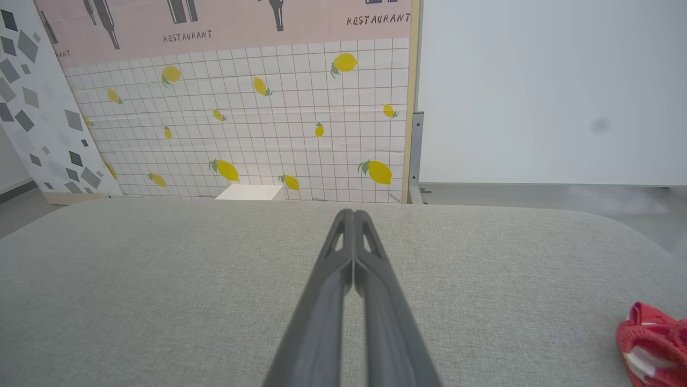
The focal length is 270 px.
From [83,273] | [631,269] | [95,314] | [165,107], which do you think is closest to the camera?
[95,314]

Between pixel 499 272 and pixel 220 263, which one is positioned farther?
pixel 220 263

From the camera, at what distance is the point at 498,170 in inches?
40.23

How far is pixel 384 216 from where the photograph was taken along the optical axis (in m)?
0.406

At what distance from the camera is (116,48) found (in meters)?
0.849

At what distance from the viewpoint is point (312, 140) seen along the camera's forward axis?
0.902 m

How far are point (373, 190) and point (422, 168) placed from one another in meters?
0.254

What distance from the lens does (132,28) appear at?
2.663ft

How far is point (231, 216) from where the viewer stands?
1.397 ft

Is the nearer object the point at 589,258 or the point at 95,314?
the point at 95,314

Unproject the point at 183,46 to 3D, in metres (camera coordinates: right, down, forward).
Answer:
(-0.508, -0.455, 0.819)

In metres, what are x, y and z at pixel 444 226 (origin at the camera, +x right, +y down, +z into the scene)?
(0.139, 0.048, 0.375)

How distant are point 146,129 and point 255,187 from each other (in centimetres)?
46.7

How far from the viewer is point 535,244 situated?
0.332 metres

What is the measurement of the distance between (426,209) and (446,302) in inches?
7.47

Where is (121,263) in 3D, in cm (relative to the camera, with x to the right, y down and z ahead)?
(-28.7, 9.1, 33.3)

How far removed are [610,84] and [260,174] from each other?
1215mm

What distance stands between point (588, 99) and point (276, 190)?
110.3cm

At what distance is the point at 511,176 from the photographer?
3.361 feet

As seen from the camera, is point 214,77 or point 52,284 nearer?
point 52,284

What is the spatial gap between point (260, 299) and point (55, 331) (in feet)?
0.683

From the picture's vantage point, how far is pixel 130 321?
255 mm

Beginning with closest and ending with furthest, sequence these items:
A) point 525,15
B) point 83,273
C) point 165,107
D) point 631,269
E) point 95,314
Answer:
1. point 95,314
2. point 631,269
3. point 83,273
4. point 525,15
5. point 165,107
